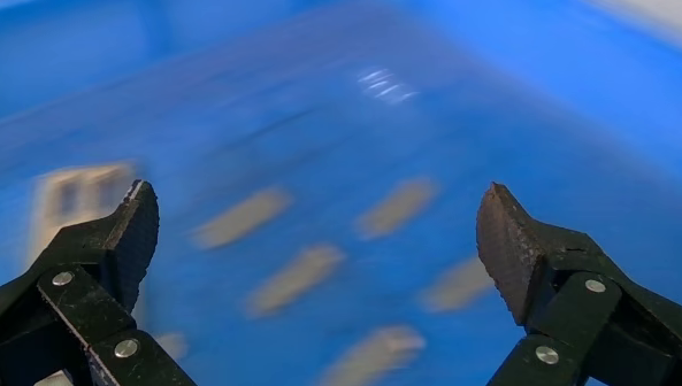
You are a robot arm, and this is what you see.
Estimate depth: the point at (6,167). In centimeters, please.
Its depth is about 27 cm.
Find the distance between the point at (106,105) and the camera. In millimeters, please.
312 mm or so.
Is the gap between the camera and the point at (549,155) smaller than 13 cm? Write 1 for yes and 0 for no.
0
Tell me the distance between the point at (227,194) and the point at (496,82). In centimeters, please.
That's roughly 21 cm.
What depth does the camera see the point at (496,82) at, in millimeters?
Maybe 357 mm.
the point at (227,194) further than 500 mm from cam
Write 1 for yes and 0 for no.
0
